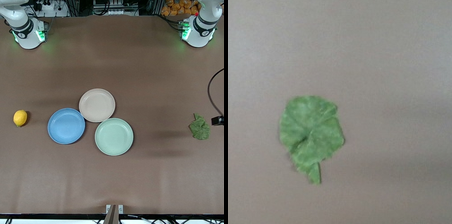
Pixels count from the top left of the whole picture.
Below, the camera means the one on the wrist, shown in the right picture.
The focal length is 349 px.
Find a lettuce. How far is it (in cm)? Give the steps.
Pixel: (310, 134)
Opposite edges: (292, 161), (328, 101)
Apparent size = sqrt((328 - 292)^2 + (161 - 101)^2) = 70 px
True size: about 11.7 cm
Distance = focal length * true size / apparent size = 349 * 11.7 / 70 = 58.3 cm
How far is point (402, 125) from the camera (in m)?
0.565
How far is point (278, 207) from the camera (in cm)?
60.4
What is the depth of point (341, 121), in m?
0.571
